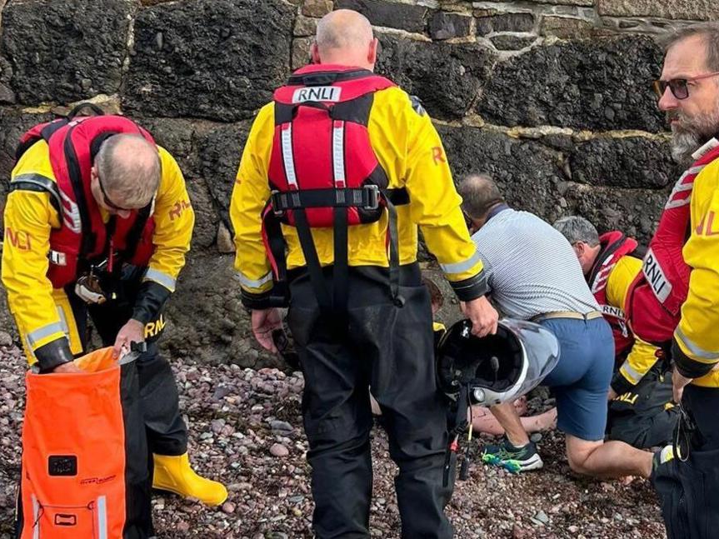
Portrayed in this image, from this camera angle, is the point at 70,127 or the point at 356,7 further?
the point at 356,7

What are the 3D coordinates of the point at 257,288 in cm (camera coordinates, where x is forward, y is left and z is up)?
(343, 38, -7)

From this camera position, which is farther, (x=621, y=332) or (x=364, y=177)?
(x=621, y=332)

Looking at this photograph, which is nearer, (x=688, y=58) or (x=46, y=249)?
(x=688, y=58)

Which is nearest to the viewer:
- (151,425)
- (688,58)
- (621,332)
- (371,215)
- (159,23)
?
(688,58)

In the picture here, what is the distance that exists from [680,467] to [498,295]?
1.59 m

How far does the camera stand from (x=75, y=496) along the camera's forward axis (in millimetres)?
2946

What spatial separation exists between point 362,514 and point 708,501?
1.18 metres

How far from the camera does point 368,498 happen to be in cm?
330

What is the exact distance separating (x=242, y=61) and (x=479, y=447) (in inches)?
101

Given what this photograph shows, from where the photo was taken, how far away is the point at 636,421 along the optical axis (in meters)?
4.47

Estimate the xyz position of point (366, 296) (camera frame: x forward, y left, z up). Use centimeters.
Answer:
(315, -2, -9)

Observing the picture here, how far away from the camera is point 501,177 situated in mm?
5424

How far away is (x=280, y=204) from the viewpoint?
3146mm

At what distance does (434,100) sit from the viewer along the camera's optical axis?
546 cm

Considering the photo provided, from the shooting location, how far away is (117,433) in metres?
3.02

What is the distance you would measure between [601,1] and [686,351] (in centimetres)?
335

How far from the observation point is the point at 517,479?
424 centimetres

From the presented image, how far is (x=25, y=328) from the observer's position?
315cm

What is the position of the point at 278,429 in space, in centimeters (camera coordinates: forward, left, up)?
(459, 40, -78)

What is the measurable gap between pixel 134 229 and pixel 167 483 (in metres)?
1.10

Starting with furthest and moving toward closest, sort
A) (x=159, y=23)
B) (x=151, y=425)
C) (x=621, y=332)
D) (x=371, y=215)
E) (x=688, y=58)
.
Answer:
(x=159, y=23) > (x=621, y=332) > (x=151, y=425) > (x=371, y=215) > (x=688, y=58)

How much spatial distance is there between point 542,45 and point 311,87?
2.66 meters
